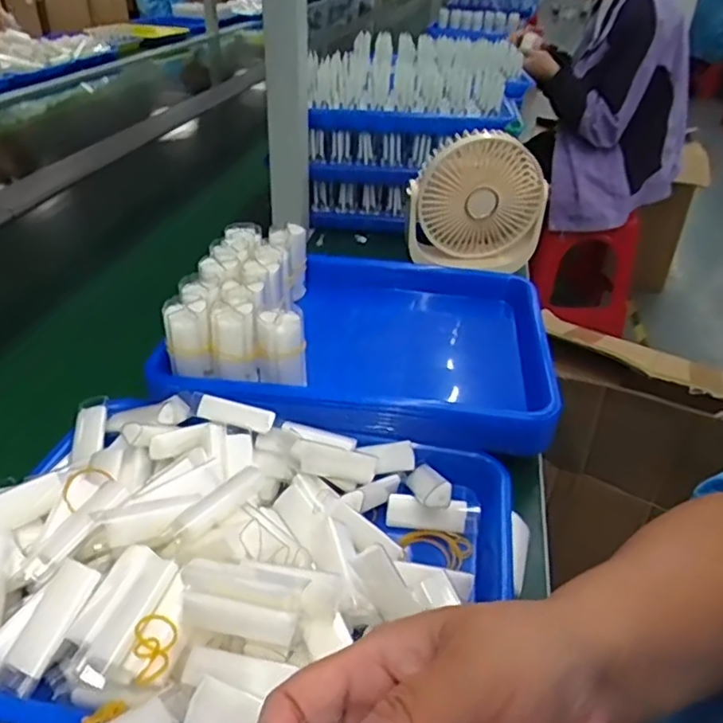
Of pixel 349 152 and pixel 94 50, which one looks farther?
pixel 94 50

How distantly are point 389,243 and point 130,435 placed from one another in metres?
0.495

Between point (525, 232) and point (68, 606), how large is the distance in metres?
0.622

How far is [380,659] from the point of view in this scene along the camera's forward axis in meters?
0.210

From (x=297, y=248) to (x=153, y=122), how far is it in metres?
2.086

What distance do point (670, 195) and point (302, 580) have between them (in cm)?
209.8

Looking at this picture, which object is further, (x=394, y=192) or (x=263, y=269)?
(x=394, y=192)

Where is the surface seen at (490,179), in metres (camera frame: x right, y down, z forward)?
(0.144, -0.203, 0.685)

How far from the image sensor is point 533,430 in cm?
46.6

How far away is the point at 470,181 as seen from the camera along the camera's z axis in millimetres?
690

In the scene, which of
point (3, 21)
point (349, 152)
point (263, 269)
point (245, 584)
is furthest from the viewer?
point (3, 21)

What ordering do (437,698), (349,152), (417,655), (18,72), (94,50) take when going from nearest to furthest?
(437,698), (417,655), (349,152), (18,72), (94,50)

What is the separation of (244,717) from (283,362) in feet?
0.861

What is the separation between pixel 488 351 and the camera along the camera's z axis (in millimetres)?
663

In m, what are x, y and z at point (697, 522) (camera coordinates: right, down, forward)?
(0.176, 0.085, 0.322)

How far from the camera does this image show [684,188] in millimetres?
2096

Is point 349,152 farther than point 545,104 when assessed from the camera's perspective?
No

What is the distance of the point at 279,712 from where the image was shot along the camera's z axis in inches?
7.89

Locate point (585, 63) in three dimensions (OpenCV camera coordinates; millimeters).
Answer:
(560, -745, 1531)

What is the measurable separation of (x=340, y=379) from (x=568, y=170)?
124.7cm

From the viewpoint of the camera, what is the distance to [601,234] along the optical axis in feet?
6.017

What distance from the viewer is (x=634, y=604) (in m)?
0.245

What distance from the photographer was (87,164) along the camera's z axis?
2214 mm
